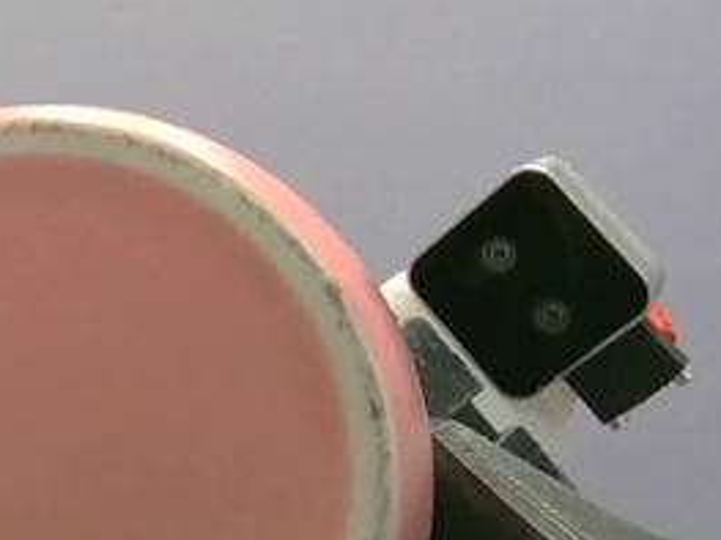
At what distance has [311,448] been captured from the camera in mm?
99

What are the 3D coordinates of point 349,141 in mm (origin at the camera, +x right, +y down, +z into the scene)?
(-9, -71, 671)

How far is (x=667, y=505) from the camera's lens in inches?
28.00

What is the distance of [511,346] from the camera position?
0.28 meters

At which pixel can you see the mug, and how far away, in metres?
(50, 494), 0.096 metres

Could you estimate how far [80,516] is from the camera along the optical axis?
0.315ft

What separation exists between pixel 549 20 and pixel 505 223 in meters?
0.41

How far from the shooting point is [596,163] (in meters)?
0.68

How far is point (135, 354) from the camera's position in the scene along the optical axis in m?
0.10

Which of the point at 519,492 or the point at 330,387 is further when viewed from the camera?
the point at 519,492

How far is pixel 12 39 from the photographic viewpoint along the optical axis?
648 millimetres

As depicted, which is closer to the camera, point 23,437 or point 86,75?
point 23,437

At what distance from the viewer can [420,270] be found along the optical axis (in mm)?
286

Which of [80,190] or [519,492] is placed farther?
[519,492]

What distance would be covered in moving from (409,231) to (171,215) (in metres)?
0.58

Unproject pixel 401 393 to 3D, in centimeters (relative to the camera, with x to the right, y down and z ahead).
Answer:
(0.3, 1.1, 10.6)

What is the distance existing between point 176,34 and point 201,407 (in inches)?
22.93
